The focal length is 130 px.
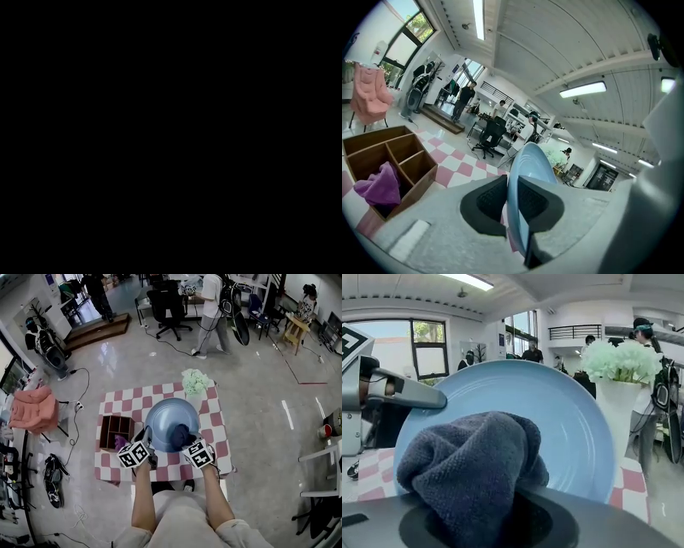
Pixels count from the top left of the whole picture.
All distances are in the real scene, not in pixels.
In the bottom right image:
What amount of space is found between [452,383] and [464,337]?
3925 mm

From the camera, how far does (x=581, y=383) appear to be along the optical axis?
1.671 metres

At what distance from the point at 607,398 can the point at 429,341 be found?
389.6 cm

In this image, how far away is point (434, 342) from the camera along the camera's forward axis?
2.858 meters

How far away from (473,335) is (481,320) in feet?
1.860

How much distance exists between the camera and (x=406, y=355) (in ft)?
7.791

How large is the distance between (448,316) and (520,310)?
73.83 inches

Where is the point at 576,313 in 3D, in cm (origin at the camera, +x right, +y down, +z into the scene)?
(329.9, -485.5, 542.9)

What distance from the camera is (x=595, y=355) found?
159 mm

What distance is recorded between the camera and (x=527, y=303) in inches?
106.95

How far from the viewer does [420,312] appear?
2.177 m

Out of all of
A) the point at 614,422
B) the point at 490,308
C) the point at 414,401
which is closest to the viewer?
the point at 414,401

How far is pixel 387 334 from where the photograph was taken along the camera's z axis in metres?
1.896

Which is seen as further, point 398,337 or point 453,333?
point 453,333

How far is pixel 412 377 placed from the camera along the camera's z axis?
2.180m

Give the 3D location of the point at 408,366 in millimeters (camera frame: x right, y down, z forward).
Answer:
(-2132, -956, 2097)

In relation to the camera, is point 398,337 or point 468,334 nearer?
point 398,337
